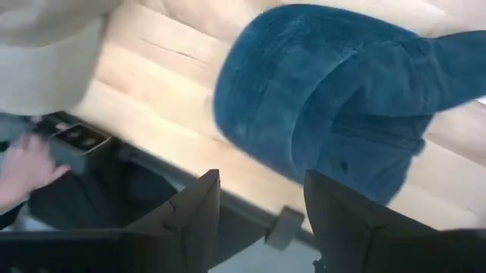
What's the z-distance of the tan hat from the camera? (Unit: inches)
Answer: 8.7 inches
Give the two-axis move, ignoring depth, that centers the gripper on the tan hat. (Unit: inches)
Answer: 7.3 inches left, 2.8 inches up
